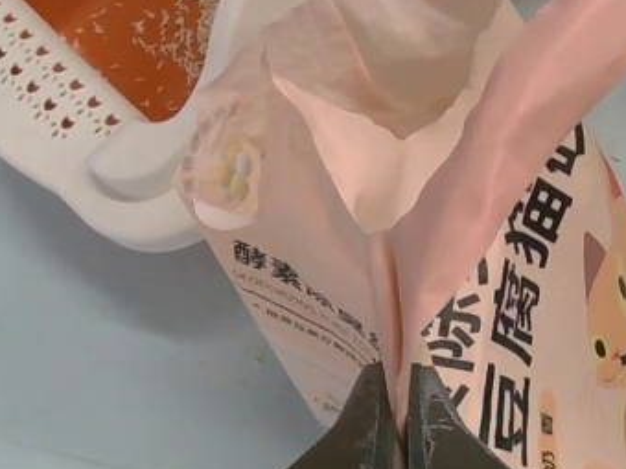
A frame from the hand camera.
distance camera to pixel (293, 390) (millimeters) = 411
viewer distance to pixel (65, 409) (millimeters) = 460
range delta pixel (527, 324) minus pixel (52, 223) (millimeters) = -295
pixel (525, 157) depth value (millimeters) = 144
